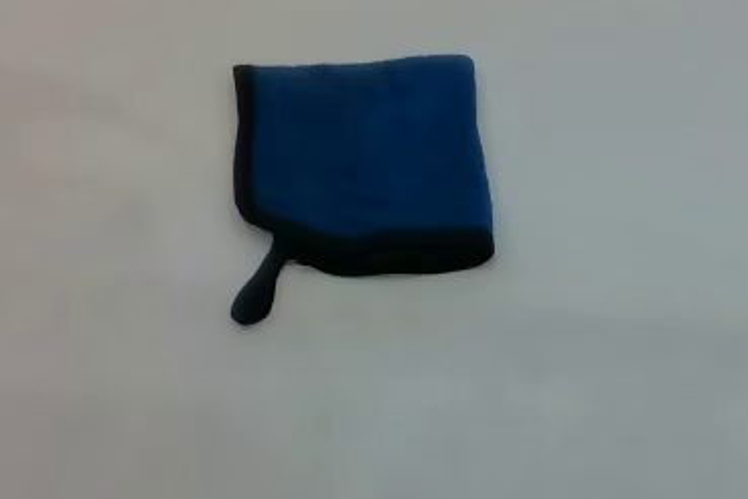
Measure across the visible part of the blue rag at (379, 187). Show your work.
Actual size ≈ 11.3 cm
Edge pixels: (236, 195), (487, 182)
Size in the image = √((487 - 236)² + (195 - 182)²) = 251 px
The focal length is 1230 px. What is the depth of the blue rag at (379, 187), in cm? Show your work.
Distance from the camera = focal length × actual size / size in the image = 1230 × 11.3 / 251 = 55.4 cm
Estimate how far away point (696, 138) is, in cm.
59.3
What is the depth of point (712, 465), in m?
0.511
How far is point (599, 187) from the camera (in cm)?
57.6
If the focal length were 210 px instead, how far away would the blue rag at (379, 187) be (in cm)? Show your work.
Distance from the camera = focal length × actual size / size in the image = 210 × 11.3 / 251 = 9.5 cm
